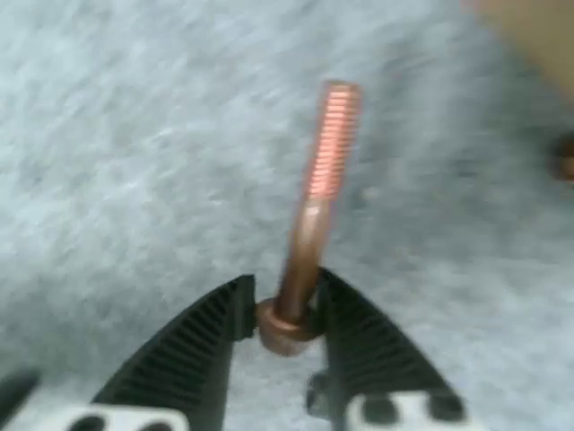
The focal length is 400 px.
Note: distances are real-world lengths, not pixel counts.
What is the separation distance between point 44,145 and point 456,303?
181 mm

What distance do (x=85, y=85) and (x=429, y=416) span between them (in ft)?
0.462

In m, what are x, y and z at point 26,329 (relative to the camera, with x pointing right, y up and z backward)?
(-0.115, -0.051, -0.180)

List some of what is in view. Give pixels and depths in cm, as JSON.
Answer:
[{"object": "bolt", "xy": [314, 206], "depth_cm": 9.6}]

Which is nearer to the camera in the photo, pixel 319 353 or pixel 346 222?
pixel 346 222

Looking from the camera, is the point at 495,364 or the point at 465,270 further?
the point at 495,364

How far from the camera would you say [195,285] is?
0.176m

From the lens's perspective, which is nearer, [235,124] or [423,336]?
[235,124]

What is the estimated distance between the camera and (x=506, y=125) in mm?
153

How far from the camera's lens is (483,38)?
0.140m

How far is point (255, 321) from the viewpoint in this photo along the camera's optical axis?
11.8 cm

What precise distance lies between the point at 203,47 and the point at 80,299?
0.385 feet

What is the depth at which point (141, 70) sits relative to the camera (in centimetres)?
13.8

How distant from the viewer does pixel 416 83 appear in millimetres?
145

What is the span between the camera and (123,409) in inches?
2.87

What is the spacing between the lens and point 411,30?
0.138m

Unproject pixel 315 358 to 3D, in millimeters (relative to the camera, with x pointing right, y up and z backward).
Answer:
(14, -69, -195)

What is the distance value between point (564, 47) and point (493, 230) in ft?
0.235
